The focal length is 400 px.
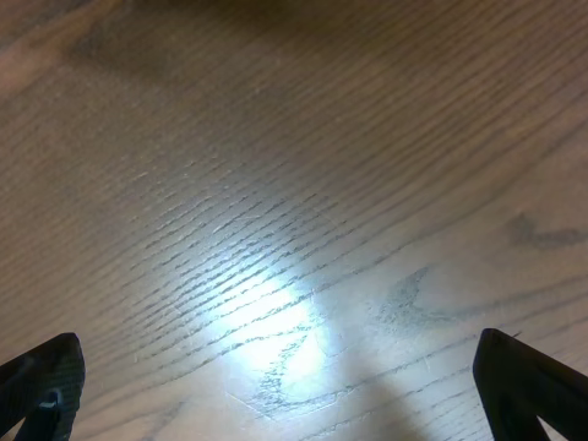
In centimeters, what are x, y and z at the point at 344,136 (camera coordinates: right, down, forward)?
(2.4, -4.0, 19.1)

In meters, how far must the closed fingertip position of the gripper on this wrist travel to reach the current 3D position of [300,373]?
0.146

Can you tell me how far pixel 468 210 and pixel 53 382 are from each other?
0.194 m

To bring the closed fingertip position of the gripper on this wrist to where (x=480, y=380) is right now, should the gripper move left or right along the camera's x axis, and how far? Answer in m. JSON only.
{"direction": "right", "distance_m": 0.048}

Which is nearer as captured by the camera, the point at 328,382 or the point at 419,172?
the point at 419,172

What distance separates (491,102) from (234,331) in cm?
17.5

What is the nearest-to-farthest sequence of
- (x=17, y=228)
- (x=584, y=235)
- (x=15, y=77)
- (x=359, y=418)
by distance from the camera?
1. (x=15, y=77)
2. (x=17, y=228)
3. (x=584, y=235)
4. (x=359, y=418)

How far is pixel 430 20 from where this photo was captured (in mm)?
179

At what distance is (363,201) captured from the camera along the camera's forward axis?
7.94 inches

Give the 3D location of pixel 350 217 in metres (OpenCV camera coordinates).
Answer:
(0.029, -0.002, 0.204)

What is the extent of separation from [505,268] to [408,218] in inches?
2.53

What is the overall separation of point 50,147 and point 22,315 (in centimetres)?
9.3

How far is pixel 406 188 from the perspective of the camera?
202 millimetres

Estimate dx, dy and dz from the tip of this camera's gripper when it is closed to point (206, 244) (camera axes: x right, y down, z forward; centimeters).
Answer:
(-4.0, -2.2, 10.6)

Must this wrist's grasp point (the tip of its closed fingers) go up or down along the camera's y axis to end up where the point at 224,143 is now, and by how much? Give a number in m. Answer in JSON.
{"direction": "up", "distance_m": 0.071}

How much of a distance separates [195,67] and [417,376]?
20.8 cm

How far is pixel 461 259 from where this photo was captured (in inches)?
8.54

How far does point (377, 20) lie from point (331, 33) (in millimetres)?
21

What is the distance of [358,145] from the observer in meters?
0.193

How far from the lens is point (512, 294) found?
0.743ft

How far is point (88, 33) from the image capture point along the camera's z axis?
0.167m

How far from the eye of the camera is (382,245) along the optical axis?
0.690 ft

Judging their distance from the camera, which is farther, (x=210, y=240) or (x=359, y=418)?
(x=359, y=418)

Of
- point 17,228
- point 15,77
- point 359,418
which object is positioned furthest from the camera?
point 359,418

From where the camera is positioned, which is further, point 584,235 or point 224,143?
point 584,235

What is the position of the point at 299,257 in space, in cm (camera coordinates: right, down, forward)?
(0.3, 1.9, 20.8)

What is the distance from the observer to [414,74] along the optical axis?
0.185 meters
